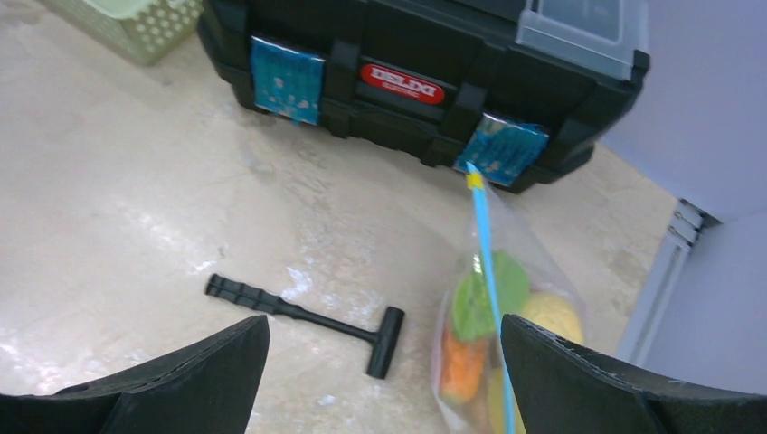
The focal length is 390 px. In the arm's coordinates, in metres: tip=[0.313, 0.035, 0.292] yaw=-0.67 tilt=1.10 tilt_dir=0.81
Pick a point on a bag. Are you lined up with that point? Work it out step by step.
Bag: at (536, 296)
Where the gripper would land, going straight down: (336, 350)
Gap right in the image ≈ 0.160 m
Gap up in the image ≈ 0.039 m
Image right, in the arm's axes = (cos(yaw), sin(yaw)) = (cos(-0.67), sin(-0.67)) = (0.784, -0.621)
Image up, in the arm's axes = (-sin(yaw), cos(yaw)) = (0.621, 0.784)
Move = gap right * image right + gap up * image up = 0.160 * (0.784, -0.621) + 0.039 * (0.621, 0.784) = (0.150, -0.069) m
Goal = tip + move = (0.313, 0.035) + (0.150, -0.069) = (0.463, -0.034) m
Length of the move = sqrt(0.150^2 + (-0.069)^2) = 0.165 m
Lined up (within 0.02 m)? 0.165 >= 0.02, so no
